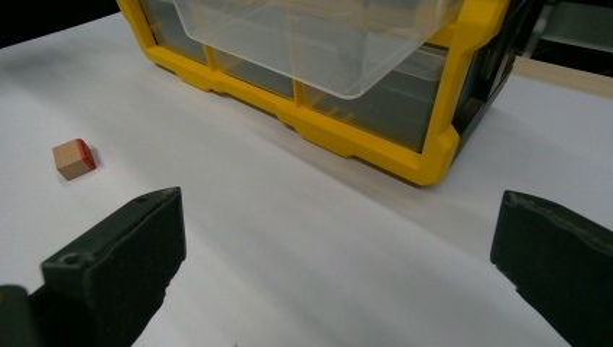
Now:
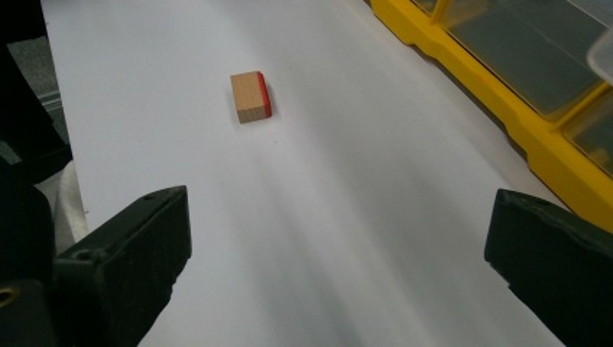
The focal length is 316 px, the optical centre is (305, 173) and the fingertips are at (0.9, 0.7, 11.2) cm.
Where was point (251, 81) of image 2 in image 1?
[71, 147]
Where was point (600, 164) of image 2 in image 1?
[332, 115]
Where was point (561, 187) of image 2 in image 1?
[322, 140]
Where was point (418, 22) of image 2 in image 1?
[203, 72]
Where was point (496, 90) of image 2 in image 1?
[260, 94]
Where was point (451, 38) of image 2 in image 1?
[228, 75]
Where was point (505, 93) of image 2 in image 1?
[265, 94]
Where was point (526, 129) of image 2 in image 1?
[283, 111]
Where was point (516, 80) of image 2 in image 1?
[267, 83]
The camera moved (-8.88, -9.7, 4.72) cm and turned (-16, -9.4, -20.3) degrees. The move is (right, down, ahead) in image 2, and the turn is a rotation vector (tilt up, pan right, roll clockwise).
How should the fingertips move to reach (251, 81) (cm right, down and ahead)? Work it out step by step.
Match in image 1: (71, 147)
Lens distortion: small
With the camera's turn undone = (71, 147) rotated by (16, 9.4, 20.3) degrees = (163, -10)
Disparity in y = -10 - 81 = -91 px
Pixels from centre = -10 - 173 = -183 px
Depth = (focal length · move down - pixels from centre · move ahead) / disparity = (316 · (-9.7) - (-183) · 4.72) / (-91) = (-3065.2 - (-863.76)) / (-91) = -2201.44 / (-91) = 24.2 cm
Right of the camera = (x - centre x) · depth / focal length = (251 - 305) · 24.2 / 316 = -4.1 cm
Down from the camera = (y - centre y) · depth / focal length = (81 - 173) · 24.2 / 316 = -7.0 cm
From the fingertips = (right, down, depth) - fingertips = (-4.1, -7.0, 24.2) - (0.9, 0.7, 11.2) = (-5.0, -7.7, 13.0) cm
If I closed now, would that point be between the fingertips? no
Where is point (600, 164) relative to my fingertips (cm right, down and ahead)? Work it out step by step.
Match in image 1: (332, 115)
Lens distortion: small
With the camera's turn undone = (332, 115) rotated by (16, 9.4, 20.3) degrees = (428, 39)
Disparity in x = 428 - 600 = -172 px
Pixels from centre = 428 - 305 = 123 px
Depth = (focal length · move right - pixels from centre · move ahead) / disparity = (316 · (-8.88) - 123 · 4.72) / (-172) = (-2806.08 - 580.56) / (-172) = -3386.64 / (-172) = 19.7 cm
Right of the camera ≈ 18.6 cm
Down from the camera ≈ -0.6 cm
From the fingertips = (right, down, depth) - fingertips = (18.6, -0.6, 19.7) - (0.9, 0.7, 11.2) = (17.7, -1.3, 8.5) cm
If I closed now, would that point be between the fingertips? no
